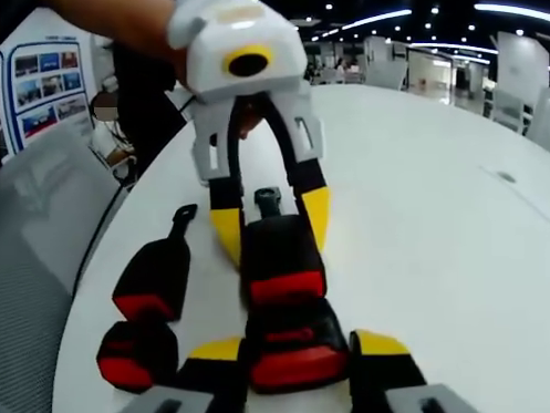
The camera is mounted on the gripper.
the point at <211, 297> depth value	15.6 centimetres
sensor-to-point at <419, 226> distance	18.2 centimetres
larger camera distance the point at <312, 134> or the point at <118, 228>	the point at <118, 228>
